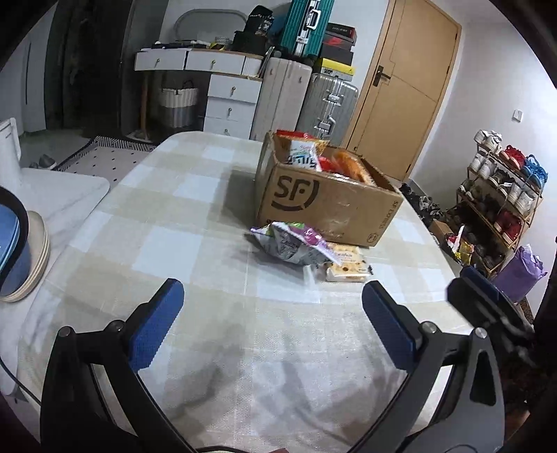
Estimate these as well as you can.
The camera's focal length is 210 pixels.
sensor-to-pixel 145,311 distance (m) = 0.08
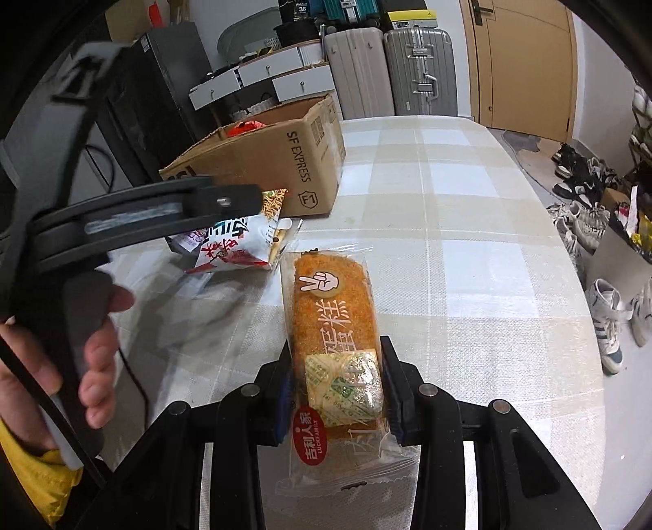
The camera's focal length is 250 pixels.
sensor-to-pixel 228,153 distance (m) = 0.21
